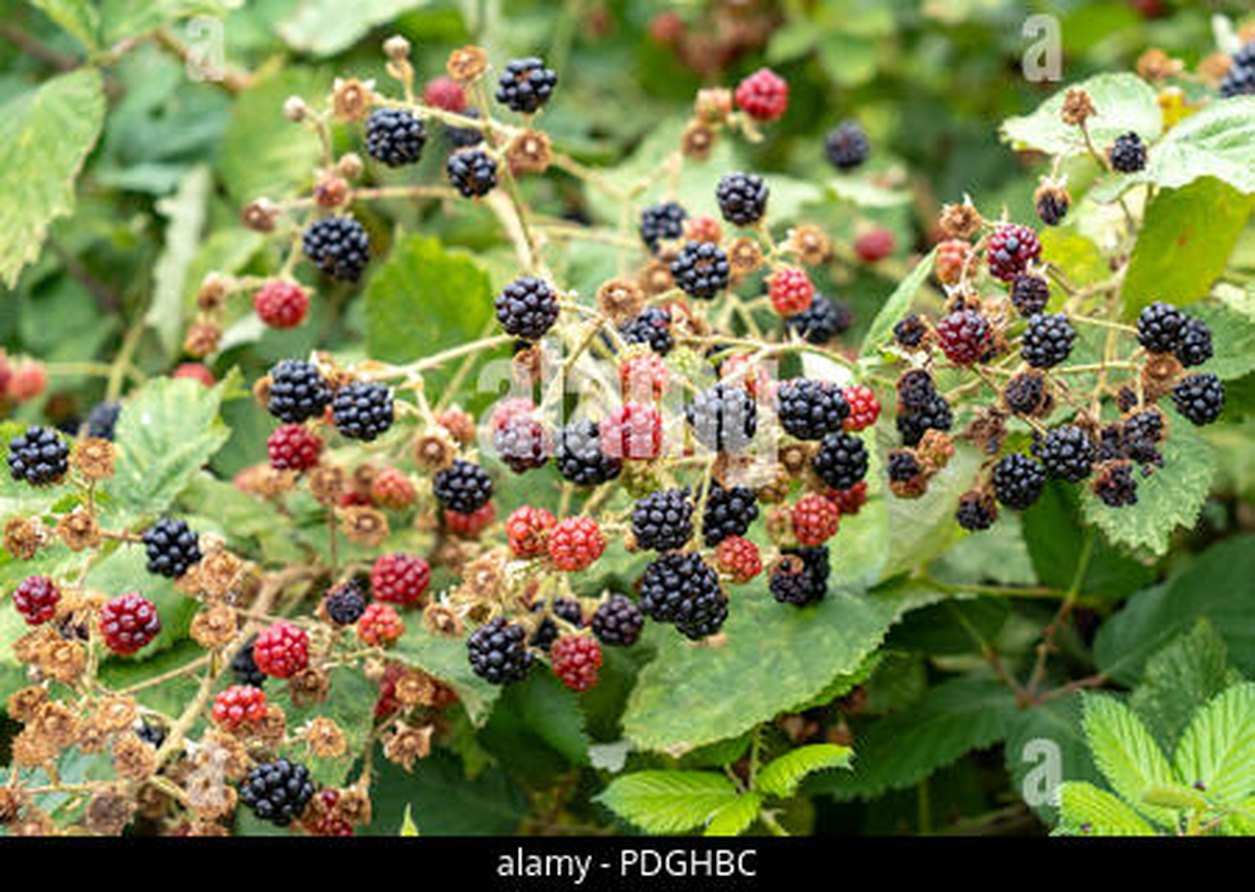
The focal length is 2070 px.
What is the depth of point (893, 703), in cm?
48.8
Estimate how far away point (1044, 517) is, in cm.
50.1
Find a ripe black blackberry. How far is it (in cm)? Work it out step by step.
Position in the image: (684, 595)
Edges: (648, 567), (720, 625)
Size in pixels = sqrt((720 - 648)**2 + (625 - 567)**2) = 92 px
Real size ~ 1.9 cm
Distance = focal length * real size / size in pixels = 2070 * 1.9 / 92 = 42.8 cm
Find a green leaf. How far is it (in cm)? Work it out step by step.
Position in the image: (757, 664)
Edges: (623, 726), (932, 592)
Size in pixels = sqrt((932 - 623)**2 + (726 - 592)**2) = 337 px
Real size ~ 7.4 cm
Distance = focal length * real size / size in pixels = 2070 * 7.4 / 337 = 45.5 cm
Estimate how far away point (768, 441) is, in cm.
42.7
